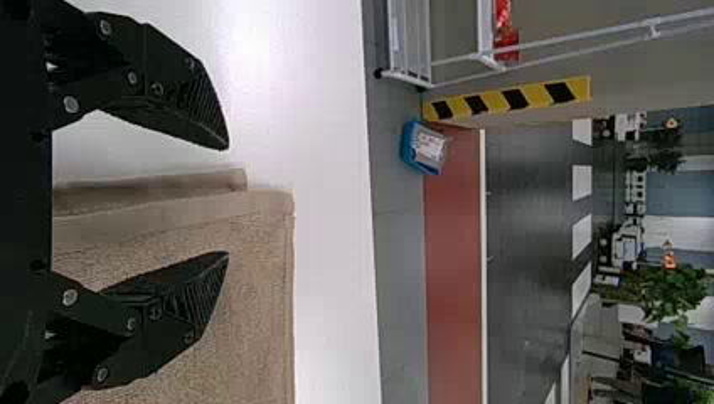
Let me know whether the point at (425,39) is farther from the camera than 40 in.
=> yes
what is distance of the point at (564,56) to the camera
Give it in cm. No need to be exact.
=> 144 cm
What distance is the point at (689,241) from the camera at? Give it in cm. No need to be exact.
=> 1037 cm
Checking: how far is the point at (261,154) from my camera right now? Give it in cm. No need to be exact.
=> 27 cm
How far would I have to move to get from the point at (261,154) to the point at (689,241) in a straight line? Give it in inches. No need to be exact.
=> 551 in
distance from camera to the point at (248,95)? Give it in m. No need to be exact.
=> 0.26 m
